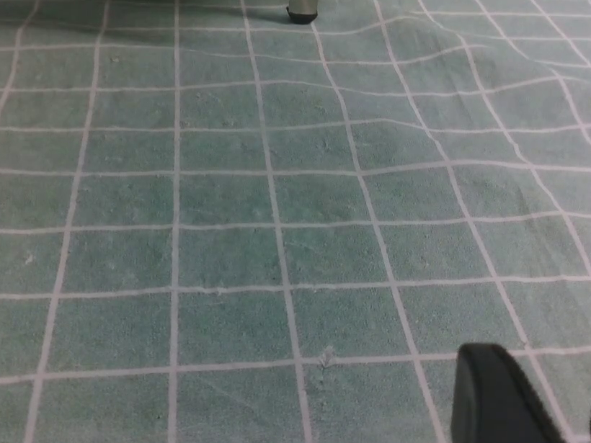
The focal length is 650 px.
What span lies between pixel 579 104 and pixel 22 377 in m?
0.355

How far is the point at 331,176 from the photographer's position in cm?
34.9

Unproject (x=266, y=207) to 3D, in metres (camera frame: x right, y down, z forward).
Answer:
(-0.015, -0.007, 0.327)

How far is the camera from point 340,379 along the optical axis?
0.251m

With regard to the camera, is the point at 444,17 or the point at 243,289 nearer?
the point at 243,289

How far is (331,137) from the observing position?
1.235 feet

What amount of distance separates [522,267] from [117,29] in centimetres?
32.7

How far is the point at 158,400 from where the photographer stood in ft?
0.791

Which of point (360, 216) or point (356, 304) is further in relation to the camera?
point (360, 216)

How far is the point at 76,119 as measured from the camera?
381 mm

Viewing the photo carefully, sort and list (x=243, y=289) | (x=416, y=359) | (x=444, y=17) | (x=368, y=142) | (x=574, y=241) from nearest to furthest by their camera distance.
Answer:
(x=416, y=359)
(x=243, y=289)
(x=574, y=241)
(x=368, y=142)
(x=444, y=17)

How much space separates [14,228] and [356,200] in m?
0.166

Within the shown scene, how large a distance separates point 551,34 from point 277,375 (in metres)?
0.368

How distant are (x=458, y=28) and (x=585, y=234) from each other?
0.751 ft

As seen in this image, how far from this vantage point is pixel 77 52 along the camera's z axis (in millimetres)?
442

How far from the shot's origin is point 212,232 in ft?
1.025

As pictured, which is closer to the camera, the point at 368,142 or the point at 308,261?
the point at 308,261

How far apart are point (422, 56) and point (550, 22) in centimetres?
12.4

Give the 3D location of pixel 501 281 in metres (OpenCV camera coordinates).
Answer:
(0.092, 0.027, 0.294)

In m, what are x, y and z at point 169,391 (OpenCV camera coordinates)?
(-0.047, 0.064, 0.245)

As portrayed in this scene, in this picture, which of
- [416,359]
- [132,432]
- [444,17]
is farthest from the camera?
[444,17]

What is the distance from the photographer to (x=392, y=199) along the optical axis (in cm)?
33.5

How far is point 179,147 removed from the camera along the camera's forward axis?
0.364m
